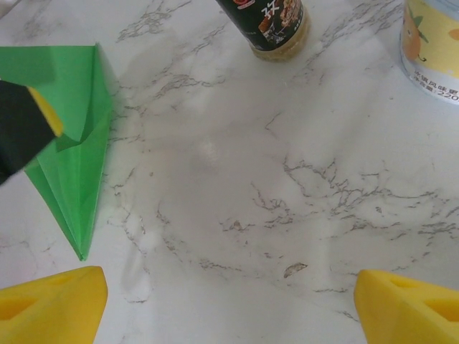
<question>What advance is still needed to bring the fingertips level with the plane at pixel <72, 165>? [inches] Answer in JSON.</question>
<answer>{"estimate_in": 6.1}</answer>
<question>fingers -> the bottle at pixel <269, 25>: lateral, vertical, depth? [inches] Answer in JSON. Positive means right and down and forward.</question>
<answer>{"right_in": 0.8, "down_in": -3.2, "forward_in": 3.9}</answer>
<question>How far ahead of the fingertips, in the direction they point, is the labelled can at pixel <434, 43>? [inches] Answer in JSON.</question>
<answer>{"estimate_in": 1.9}</answer>
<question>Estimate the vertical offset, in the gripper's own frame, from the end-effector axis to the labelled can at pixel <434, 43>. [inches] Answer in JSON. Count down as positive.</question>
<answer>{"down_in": -2.9}</answer>
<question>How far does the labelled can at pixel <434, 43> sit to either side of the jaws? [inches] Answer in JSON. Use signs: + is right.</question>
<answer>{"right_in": 3.0}</answer>
